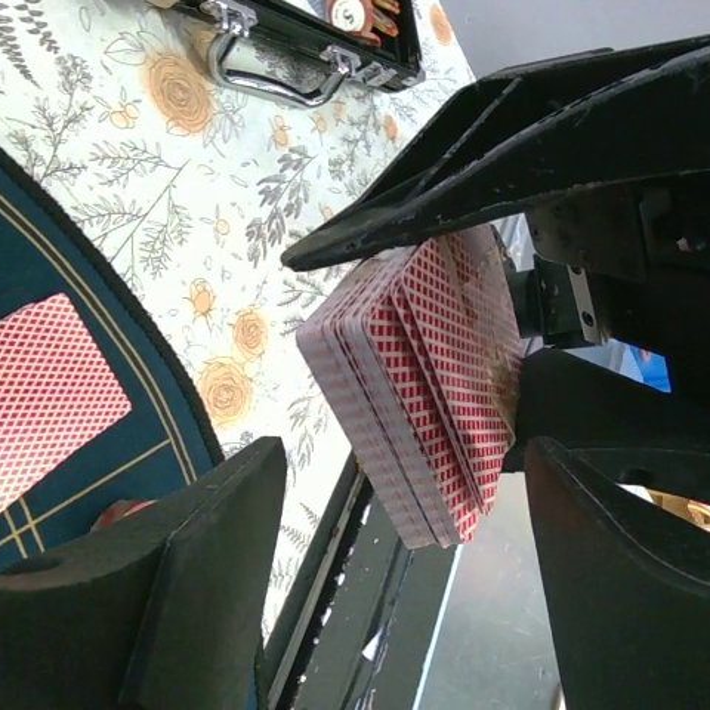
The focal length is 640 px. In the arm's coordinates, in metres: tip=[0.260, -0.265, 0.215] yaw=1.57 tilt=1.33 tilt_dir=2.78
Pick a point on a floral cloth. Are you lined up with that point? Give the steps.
Floral cloth: at (194, 170)
Going straight down, the gripper lands at: (407, 441)
Offset right in the picture ~ 0.070 m (measured parallel to the ground, though from here the point appears left of the landing spot)
Offset up in the picture ~ 0.177 m
Picture right, in the arm's axes = (cos(yaw), sin(yaw)) = (cos(1.57), sin(1.57)) = (0.001, 1.000)
Picture up, in the arm's axes = (-sin(yaw), cos(yaw)) = (-1.000, 0.001)
Move = offset right * picture right + offset up * picture up = 0.070 * (0.001, 1.000) + 0.177 * (-1.000, 0.001) = (-0.177, 0.070) m
Goal = tip + move = (0.260, -0.265) + (-0.177, 0.070) = (0.083, -0.195) m
Length of the move = sqrt((-0.177)**2 + 0.070**2) = 0.190 m
Lined up (within 0.02 m)? 0.190 >= 0.02, so no
